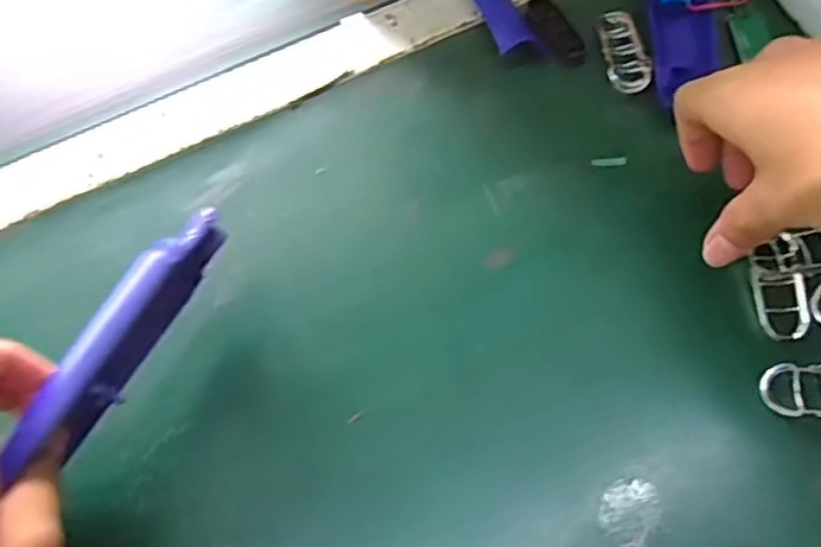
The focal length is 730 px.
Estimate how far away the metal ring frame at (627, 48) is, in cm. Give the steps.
Edge pixels: (614, 11), (636, 95)
True size ≈ 4.8 cm
Size in pixels = sqrt((636 - 614)^2 + (95 - 11)^2) = 87 px
Distance = focal length * true size / size in pixels = 730 * 4.8 / 87 = 40.3 cm
